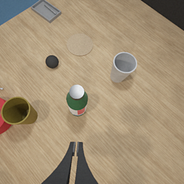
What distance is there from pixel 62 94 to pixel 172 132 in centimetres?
35.9

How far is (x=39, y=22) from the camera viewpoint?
52.7cm

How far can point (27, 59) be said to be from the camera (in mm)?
475

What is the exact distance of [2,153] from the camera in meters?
0.378

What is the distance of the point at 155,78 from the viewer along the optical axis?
49.0cm

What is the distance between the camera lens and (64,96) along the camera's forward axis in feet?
1.455

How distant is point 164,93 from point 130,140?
0.645 feet

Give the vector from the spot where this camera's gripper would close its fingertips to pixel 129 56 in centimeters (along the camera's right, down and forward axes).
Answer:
(12.7, -16.2, 24.8)

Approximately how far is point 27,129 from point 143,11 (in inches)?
24.64

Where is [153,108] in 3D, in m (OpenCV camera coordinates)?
(0.196, 0.053, 0.456)

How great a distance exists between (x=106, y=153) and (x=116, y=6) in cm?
56.5

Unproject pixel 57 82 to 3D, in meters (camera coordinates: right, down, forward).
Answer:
(-0.115, -0.033, 0.457)

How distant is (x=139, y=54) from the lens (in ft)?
1.694

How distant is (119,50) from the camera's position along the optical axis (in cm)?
51.5

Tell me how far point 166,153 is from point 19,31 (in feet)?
2.103

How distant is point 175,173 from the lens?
1.313ft

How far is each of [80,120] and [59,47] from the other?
27.2 cm

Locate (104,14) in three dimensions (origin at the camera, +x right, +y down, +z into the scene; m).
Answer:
(0.050, -0.314, 0.565)

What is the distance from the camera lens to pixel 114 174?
386 mm
